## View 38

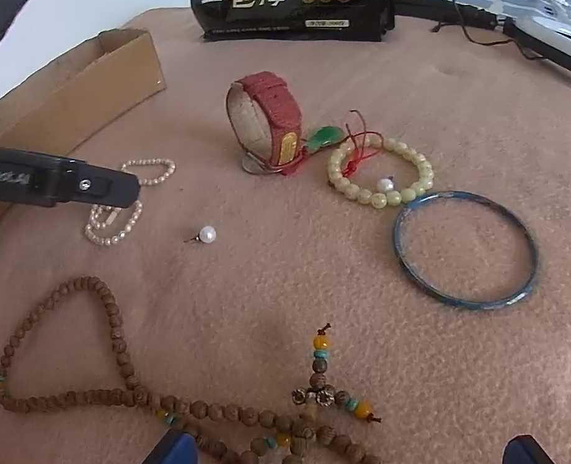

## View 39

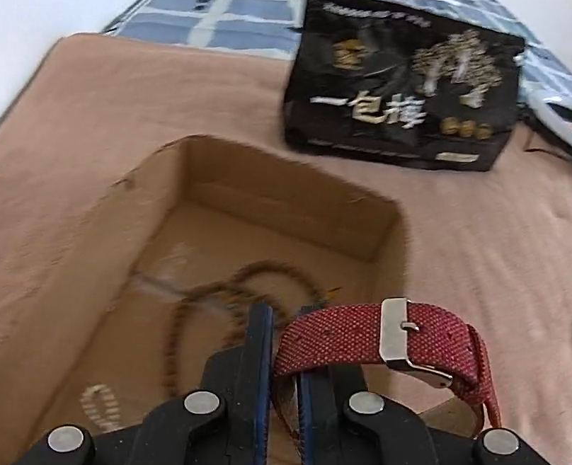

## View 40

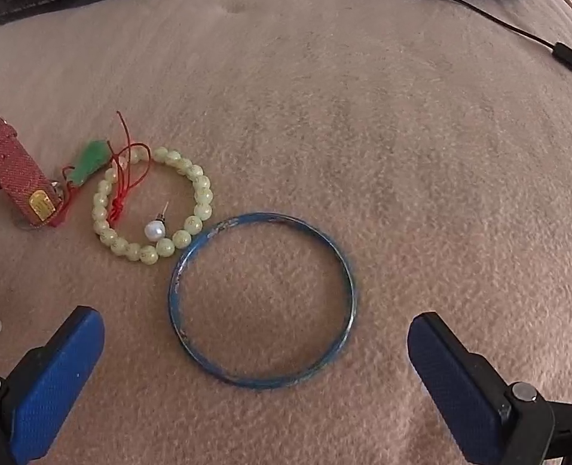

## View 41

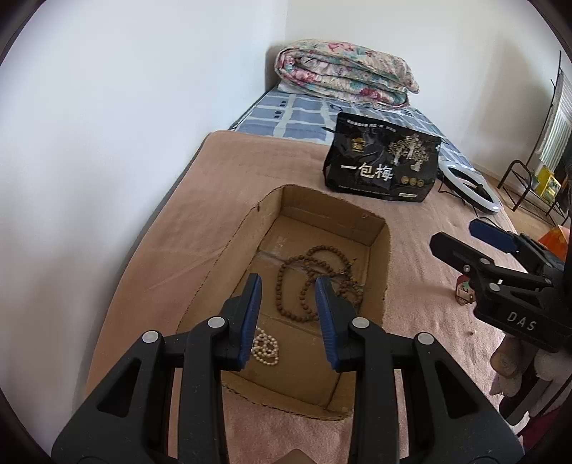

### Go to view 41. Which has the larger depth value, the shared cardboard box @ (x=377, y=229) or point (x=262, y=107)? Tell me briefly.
Point (x=262, y=107) is the more distant one.

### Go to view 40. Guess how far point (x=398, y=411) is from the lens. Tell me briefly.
Around 11.9 cm.

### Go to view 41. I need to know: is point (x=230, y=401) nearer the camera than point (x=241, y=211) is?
yep

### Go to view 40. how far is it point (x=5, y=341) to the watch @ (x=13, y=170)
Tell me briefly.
That's roughly 7.8 cm.

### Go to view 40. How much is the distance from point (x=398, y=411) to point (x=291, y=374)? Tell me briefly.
~4.2 cm

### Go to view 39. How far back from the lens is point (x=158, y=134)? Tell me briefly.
That's 39.1 cm.

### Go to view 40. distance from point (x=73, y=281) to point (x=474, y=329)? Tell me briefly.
The distance is about 16.9 cm.

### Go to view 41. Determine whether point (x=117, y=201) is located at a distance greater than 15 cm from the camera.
yep

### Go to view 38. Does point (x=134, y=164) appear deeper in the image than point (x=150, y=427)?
yep

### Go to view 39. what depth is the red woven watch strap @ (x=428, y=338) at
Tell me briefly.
It's 9.2 cm away.

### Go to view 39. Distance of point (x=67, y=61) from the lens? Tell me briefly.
43.6 cm.

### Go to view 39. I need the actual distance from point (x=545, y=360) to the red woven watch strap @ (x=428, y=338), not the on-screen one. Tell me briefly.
That's roughly 27.0 cm.

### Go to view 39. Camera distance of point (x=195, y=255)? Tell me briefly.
Point (x=195, y=255) sits about 29.6 cm away.

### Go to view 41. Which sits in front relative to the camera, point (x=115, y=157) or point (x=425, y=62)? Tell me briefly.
point (x=115, y=157)

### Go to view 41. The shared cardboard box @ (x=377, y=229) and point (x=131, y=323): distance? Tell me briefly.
They're about 36.1 cm apart.

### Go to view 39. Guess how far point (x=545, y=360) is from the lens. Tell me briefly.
It's 28.6 cm away.

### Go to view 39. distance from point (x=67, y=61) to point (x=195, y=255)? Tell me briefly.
About 32.1 cm, straight-line.

